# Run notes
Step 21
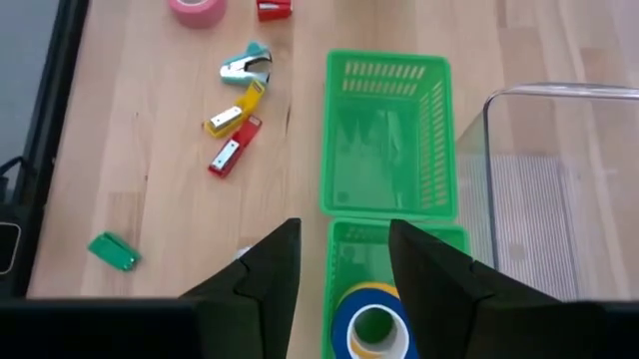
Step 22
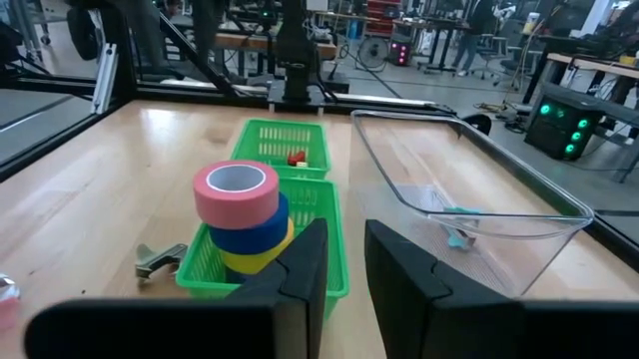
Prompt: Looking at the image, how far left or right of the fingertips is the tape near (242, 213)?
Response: From here, 6.2 centimeters to the left.

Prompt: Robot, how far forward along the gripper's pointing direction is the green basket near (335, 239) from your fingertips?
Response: The green basket near (335, 239): 13.1 centimeters.

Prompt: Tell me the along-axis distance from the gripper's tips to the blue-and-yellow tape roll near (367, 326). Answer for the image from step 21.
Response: 11.1 centimeters along the approach axis.

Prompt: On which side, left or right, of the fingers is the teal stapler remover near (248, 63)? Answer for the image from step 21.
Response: The answer is left.

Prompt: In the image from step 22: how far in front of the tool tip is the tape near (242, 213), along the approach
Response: Estimated 9.8 centimeters.

